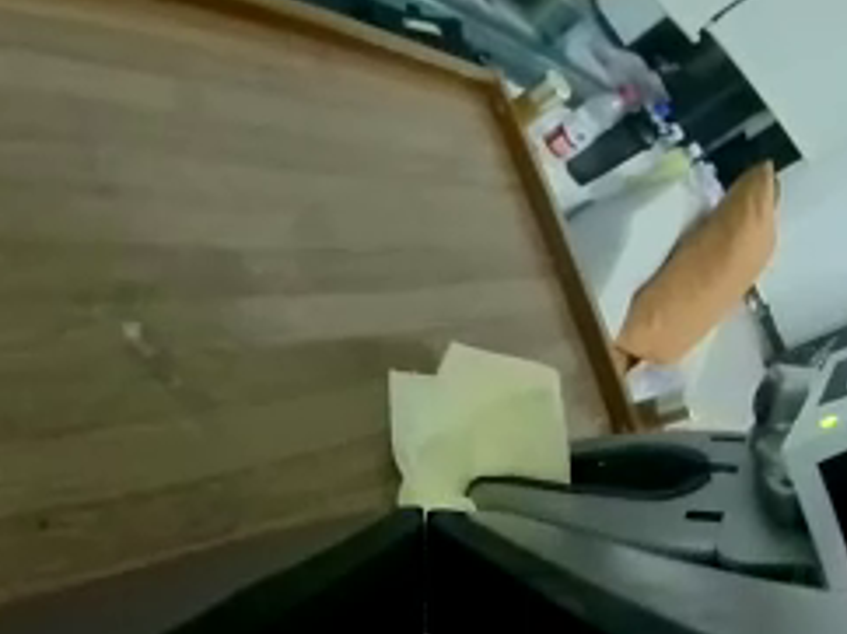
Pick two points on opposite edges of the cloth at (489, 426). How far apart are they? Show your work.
Real size ~ 7.3 cm
Opposite edges: (389, 433), (564, 422)
Apparent size = sqrt((564 - 389)**2 + (433 - 422)**2) = 175 px
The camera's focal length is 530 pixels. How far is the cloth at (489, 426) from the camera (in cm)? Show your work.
Depth = focal length * real size / apparent size = 530 * 7.3 / 175 = 22.1 cm
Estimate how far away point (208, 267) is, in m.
0.19
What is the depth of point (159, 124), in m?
0.20
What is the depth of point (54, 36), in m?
0.18
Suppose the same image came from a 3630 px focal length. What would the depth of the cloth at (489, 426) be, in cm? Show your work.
Depth = focal length * real size / apparent size = 3630 * 7.3 / 175 = 151.4 cm
